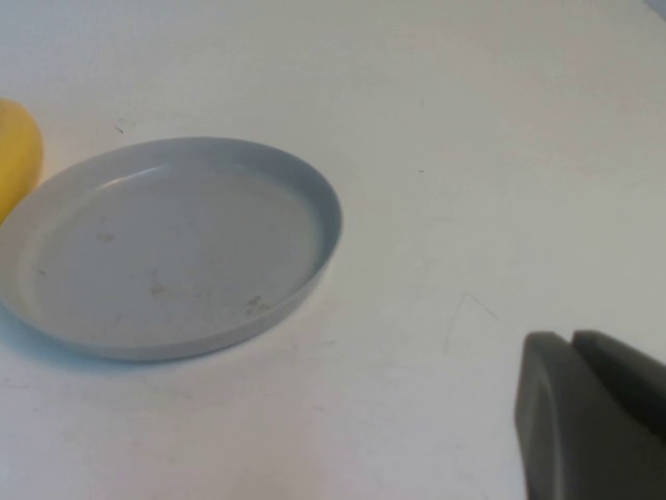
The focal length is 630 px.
Measured point to point, pixel <94, 284> and the grey plate located at <168, 251> are 43 mm apart.
Measured from the camera, pixel <305, 197> is 389 mm away.
In this image, the depth of pixel <68, 444> is roughly 275 mm.
Looking through the camera, the grey plate located at <168, 251> is about 361 mm away.
Seen from the camera, pixel <245, 88> lies at a depth of 516 mm.
